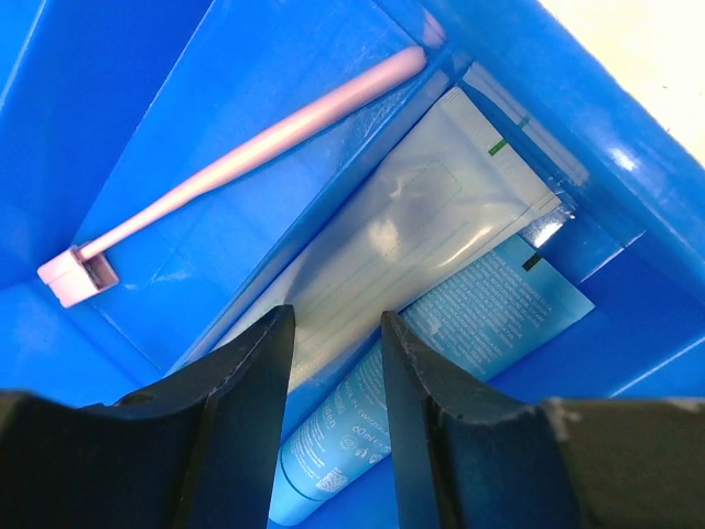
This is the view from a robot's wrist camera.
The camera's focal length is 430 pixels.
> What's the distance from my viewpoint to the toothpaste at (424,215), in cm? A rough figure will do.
Roughly 13 centimeters.
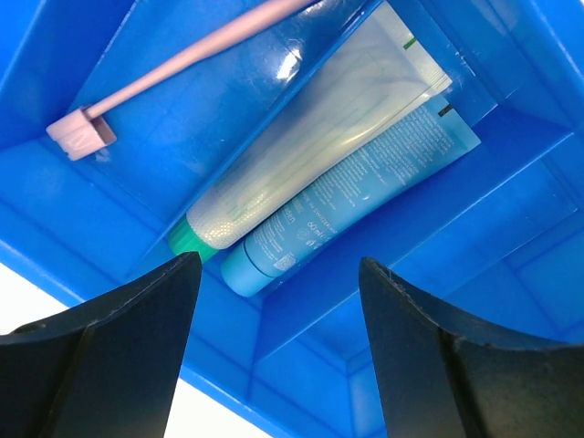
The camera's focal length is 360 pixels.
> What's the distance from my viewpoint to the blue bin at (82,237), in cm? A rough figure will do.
Roughly 17 centimeters.
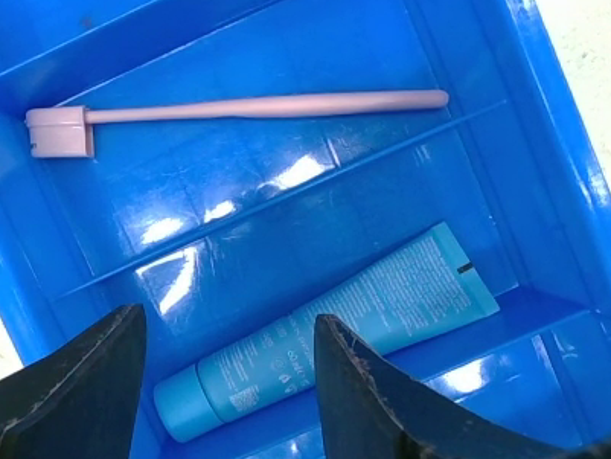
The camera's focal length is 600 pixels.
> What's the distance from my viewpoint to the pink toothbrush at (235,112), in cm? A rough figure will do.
Roughly 26 centimeters.
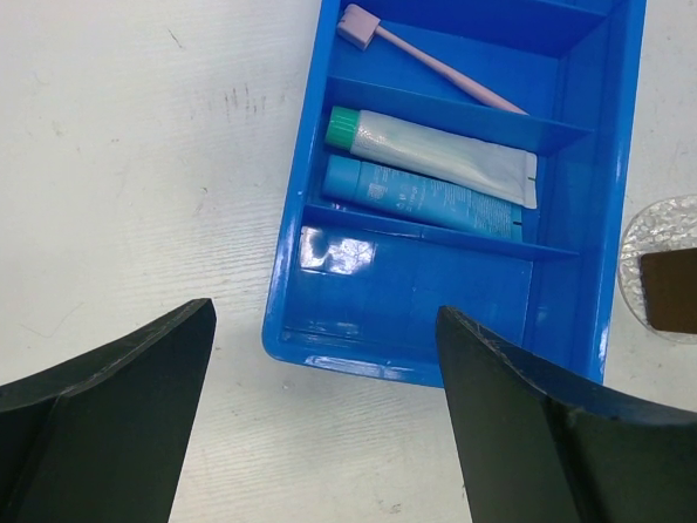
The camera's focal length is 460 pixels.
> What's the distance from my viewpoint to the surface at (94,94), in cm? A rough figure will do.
Roughly 33 centimeters.
